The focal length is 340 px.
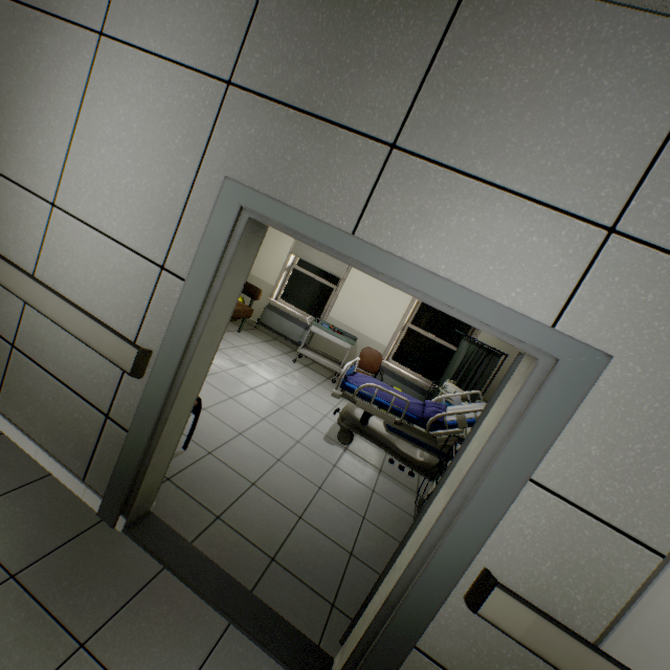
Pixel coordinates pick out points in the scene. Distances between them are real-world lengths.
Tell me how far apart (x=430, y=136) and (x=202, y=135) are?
3.79 ft

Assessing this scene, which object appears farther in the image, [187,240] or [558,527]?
[187,240]

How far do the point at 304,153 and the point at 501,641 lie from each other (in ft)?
7.82

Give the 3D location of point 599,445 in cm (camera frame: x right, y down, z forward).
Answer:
(104, 43, 132)

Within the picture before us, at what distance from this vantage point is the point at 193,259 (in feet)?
5.93

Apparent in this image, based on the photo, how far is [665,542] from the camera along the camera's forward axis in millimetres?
1278

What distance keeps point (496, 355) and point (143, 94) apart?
5725mm

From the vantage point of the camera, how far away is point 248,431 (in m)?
3.66

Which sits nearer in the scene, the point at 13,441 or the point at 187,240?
the point at 187,240

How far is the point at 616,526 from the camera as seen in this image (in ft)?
4.33

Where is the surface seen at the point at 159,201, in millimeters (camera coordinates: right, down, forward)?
(-965, -735, 1844)

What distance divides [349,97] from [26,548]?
280 cm

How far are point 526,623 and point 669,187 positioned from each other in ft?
5.86

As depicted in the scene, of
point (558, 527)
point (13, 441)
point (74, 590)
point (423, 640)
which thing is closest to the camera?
point (558, 527)

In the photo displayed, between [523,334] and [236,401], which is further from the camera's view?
[236,401]

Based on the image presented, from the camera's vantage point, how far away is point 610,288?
127 centimetres

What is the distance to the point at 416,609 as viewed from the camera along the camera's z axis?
1.55 metres

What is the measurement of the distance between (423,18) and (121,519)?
10.0 ft

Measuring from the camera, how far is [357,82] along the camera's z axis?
1.49 metres

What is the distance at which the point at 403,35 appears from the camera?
142 centimetres

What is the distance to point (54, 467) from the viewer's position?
2209 mm

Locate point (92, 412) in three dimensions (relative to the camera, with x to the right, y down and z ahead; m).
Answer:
(-1.52, 0.49, 2.10)

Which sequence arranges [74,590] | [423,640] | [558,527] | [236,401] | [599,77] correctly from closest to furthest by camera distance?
[599,77] → [558,527] → [423,640] → [74,590] → [236,401]
